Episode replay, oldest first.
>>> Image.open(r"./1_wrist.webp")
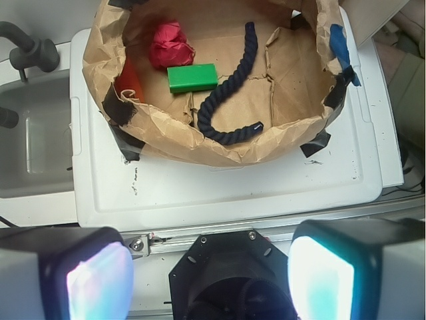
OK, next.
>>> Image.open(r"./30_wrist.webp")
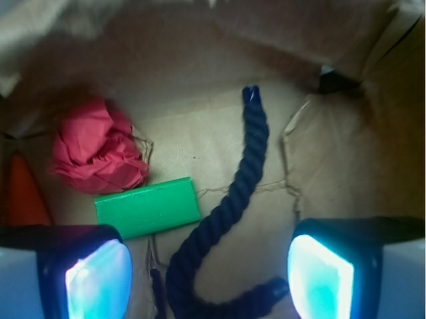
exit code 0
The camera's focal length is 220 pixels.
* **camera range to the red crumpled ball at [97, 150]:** 0.12 m
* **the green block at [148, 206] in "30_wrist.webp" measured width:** 0.03 m
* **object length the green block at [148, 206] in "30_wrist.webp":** 0.06 m
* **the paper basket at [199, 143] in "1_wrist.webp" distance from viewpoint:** 0.16 m
